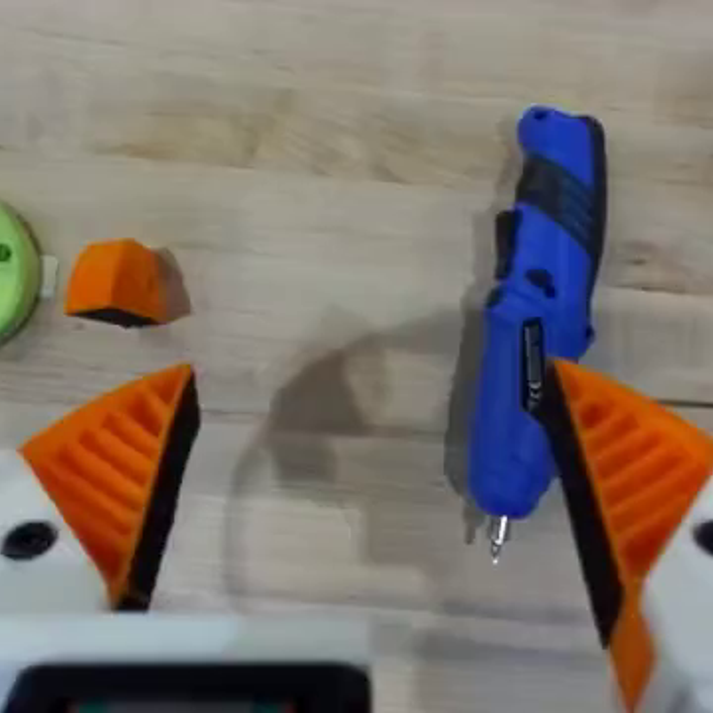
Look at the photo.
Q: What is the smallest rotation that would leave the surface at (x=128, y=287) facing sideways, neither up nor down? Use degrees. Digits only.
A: 3
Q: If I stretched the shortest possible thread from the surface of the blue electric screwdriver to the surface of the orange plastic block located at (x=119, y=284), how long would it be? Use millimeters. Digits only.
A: 157
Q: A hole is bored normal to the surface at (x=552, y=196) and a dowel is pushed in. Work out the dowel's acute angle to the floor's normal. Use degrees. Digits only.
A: 14
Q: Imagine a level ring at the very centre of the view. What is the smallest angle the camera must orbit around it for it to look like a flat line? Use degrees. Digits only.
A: 88
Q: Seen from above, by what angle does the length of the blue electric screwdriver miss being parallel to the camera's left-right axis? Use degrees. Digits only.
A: 82
